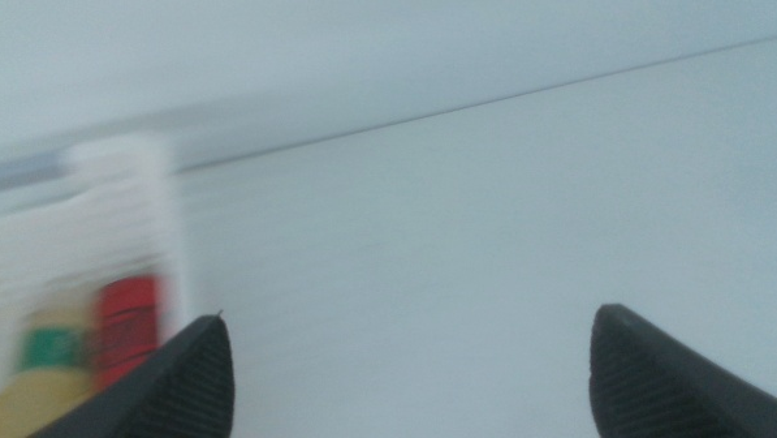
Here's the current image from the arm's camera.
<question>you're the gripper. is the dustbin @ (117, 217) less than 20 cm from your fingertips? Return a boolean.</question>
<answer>False</answer>
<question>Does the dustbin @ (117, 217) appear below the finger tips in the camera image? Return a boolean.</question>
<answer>False</answer>
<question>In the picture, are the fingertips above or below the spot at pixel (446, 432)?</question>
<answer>Above</answer>
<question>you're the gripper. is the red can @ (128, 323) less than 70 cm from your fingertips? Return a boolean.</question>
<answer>True</answer>
